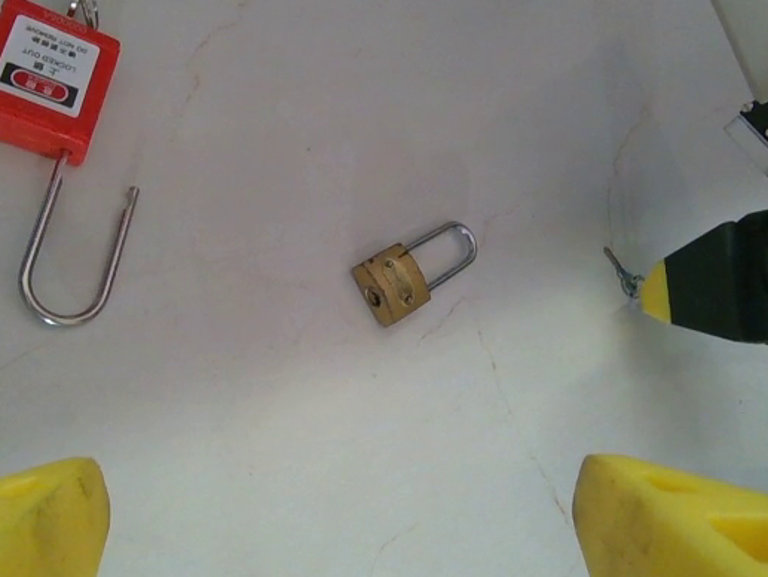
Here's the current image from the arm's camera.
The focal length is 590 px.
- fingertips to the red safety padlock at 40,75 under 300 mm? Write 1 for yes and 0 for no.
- 1
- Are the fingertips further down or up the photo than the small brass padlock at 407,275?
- In the photo, the fingertips appear further down.
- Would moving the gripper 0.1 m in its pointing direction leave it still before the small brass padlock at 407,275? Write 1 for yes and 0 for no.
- 1
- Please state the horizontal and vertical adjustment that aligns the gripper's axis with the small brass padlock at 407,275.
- You'd move 3.1 cm right and 4.1 cm down.
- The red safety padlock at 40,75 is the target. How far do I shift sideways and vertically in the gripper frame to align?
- Shift 9.9 cm left and 4.7 cm up.
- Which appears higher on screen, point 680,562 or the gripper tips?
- In the photo, the gripper tips appear higher than point 680,562.
